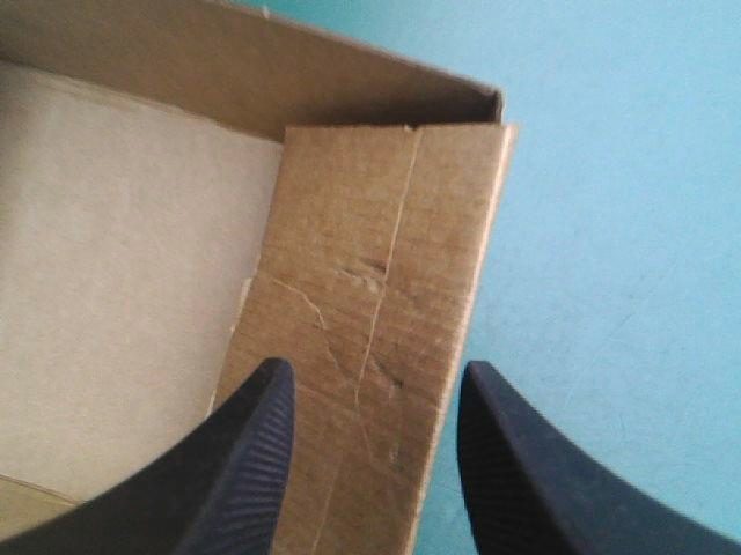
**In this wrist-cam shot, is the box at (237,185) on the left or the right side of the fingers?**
left

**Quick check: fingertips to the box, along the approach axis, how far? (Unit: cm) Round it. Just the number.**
15

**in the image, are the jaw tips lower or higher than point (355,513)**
higher

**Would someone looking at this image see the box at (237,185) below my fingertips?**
no

